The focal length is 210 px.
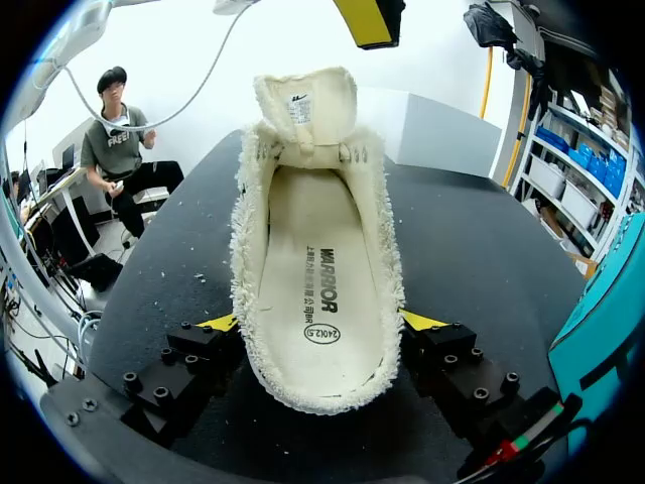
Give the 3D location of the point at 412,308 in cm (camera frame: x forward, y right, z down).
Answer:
(13.4, 6.3, 4.8)

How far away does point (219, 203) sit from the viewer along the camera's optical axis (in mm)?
226

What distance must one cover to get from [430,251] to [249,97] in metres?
1.50

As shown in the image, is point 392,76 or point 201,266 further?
point 392,76

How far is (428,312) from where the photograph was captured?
13.1cm

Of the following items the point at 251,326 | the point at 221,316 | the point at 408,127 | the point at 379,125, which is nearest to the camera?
the point at 251,326

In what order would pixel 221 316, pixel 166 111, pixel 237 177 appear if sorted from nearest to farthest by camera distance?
pixel 221 316, pixel 237 177, pixel 166 111

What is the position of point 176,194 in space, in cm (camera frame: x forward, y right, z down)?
(24.6, -21.0, -6.6)

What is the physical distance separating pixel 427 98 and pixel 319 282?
1.241ft

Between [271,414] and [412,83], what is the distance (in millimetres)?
1807

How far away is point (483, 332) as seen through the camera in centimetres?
11.4

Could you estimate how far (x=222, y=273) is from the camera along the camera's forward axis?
14.8 centimetres

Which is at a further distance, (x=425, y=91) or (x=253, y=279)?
(x=425, y=91)

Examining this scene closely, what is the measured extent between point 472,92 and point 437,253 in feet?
6.52

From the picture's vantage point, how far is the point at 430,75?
3.605 feet

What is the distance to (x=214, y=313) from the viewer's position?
0.397ft

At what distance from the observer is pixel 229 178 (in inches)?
10.97

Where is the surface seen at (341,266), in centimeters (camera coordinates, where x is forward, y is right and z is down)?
(13.1, 1.1, 1.6)

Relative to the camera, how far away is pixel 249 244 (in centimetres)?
9.0

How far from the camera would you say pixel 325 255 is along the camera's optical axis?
13.8 cm

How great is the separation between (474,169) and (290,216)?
47.8cm

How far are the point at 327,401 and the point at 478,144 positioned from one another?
53.3cm
